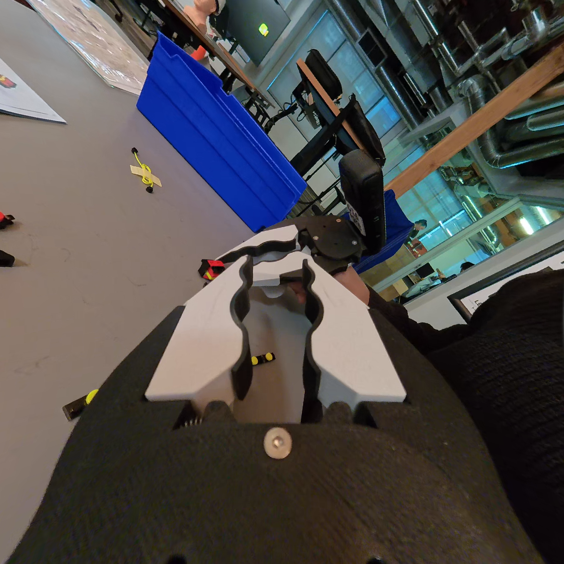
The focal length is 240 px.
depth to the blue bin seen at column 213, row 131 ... 36 centimetres
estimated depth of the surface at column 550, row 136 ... 235 centimetres
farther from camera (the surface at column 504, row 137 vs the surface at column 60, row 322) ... the surface at column 504, row 137
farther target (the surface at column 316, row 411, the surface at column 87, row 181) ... the surface at column 316, row 411
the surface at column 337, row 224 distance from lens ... 28 centimetres
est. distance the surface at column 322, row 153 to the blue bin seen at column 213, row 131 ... 185 centimetres
